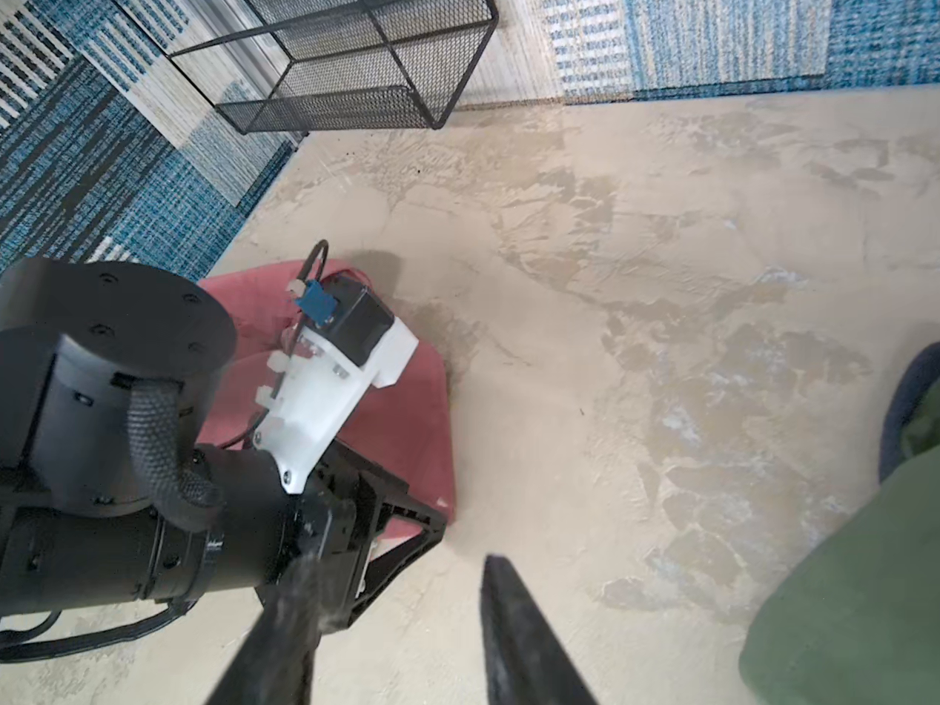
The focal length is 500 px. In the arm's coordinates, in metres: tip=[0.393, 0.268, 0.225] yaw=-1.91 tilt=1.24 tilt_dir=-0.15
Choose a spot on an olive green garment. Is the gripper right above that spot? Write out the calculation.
Olive green garment: pixel (938, 634)
Where the gripper would land: (618, 699)
Gap right in the image ≈ 0.112 m
Gap up in the image ≈ 0.006 m
Image right, in the arm's axes = (cos(yaw), sin(yaw)) = (cos(-1.91), sin(-1.91)) = (-0.333, -0.943)
Image up, in the arm's axes = (-sin(yaw), cos(yaw)) = (0.943, -0.333)
Move = gap right × image right + gap up × image up = 0.112 × (-0.333, -0.943) + 0.006 × (0.943, -0.333) = (-0.032, -0.108) m
New position = tip + move = (0.393, 0.268) + (-0.032, -0.108) = (0.361, 0.160) m
Distance to move = √((-0.032)² + (-0.108)²) = 0.113 m
Lined up (within 0.02 m)? 0.113 ≥ 0.02, so no
